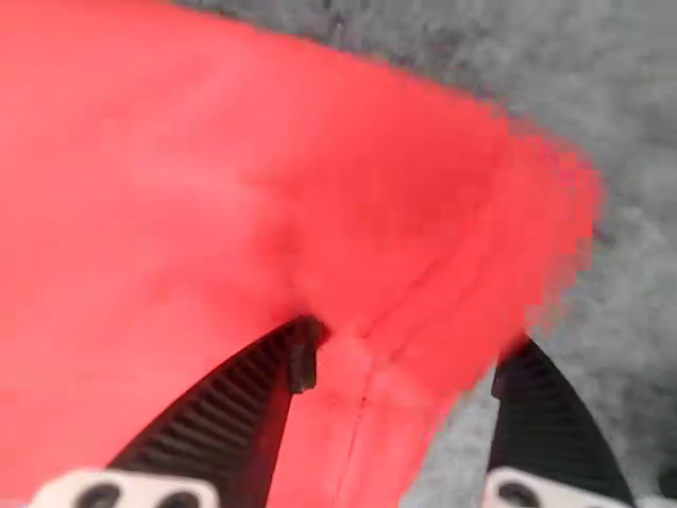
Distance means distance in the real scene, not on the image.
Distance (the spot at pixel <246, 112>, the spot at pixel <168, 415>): 63mm
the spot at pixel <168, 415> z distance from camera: 91mm
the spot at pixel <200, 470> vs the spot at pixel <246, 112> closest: the spot at pixel <200, 470>
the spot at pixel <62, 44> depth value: 94mm
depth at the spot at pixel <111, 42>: 94mm
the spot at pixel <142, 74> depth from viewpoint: 98mm
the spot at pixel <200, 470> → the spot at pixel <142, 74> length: 77mm
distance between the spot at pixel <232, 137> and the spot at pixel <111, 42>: 28mm
